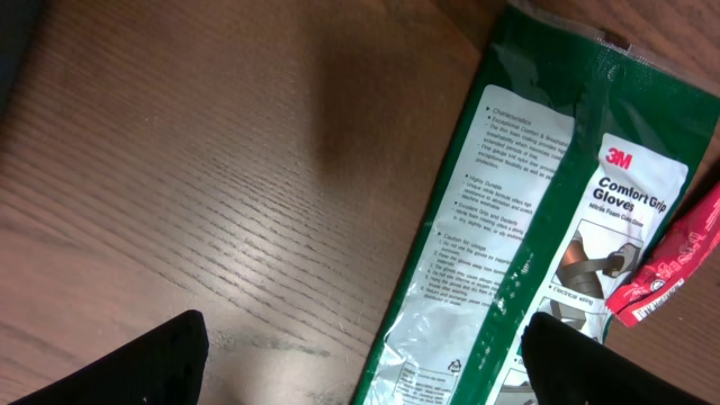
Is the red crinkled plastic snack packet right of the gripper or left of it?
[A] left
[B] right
[B]

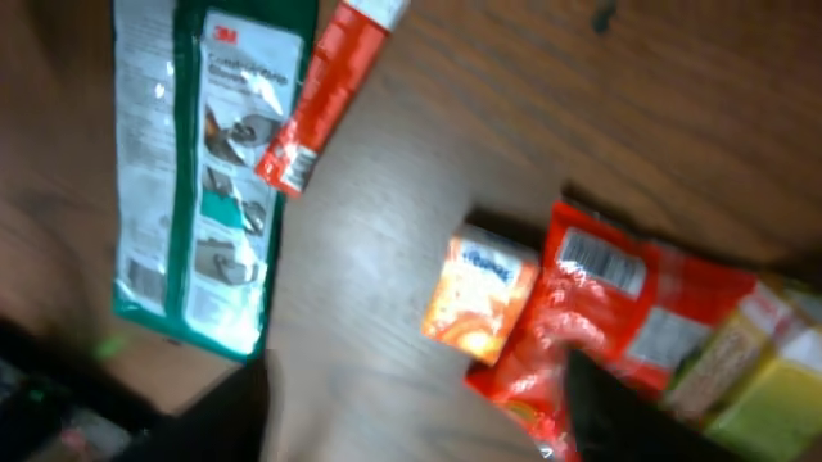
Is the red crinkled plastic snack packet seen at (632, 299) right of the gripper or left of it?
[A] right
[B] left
[A]

